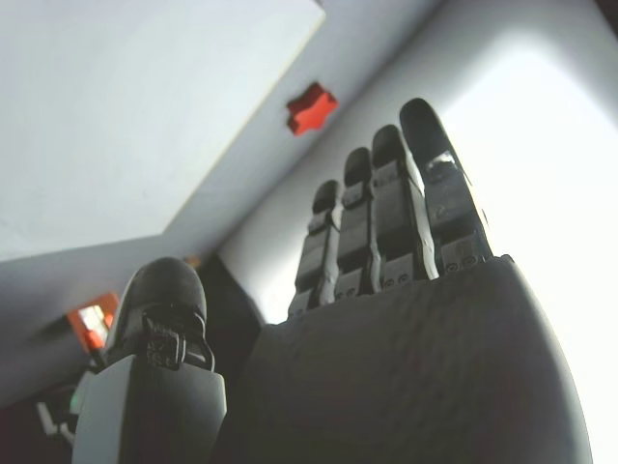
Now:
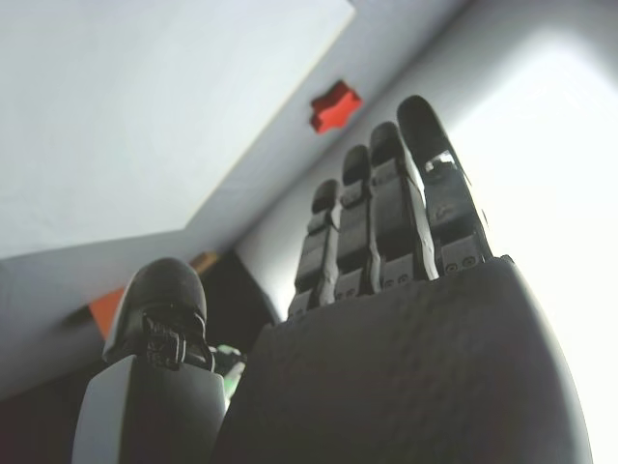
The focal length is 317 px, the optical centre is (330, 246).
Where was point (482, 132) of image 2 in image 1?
[456, 132]
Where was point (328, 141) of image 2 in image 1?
[307, 143]
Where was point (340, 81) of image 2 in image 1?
[315, 83]
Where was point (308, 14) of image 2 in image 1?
[277, 17]
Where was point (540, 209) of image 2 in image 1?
[514, 205]
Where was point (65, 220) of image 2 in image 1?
[37, 228]
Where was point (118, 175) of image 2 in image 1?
[90, 180]
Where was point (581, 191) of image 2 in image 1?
[553, 187]
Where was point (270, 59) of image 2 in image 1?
[242, 62]
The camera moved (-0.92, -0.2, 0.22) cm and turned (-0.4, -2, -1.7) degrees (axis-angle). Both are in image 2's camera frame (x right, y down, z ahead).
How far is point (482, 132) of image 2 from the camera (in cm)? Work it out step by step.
Match in image 1: (456, 132)
Lens distortion: small
With the camera's turn undone = (456, 132) rotated by (0.4, 2, 1.7) degrees = (473, 132)
Parallax in x = 473 − 482 = -9 px, too small to triangulate
Estimated depth ≈ 38.1 cm
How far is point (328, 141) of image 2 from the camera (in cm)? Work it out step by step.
Match in image 1: (307, 143)
Lens distortion: small
With the camera's turn undone = (307, 143) rotated by (0.4, 2, 1.7) degrees = (321, 140)
Parallax in x = 321 − 328 = -7 px, too small to triangulate
Estimated depth ≈ 45.3 cm
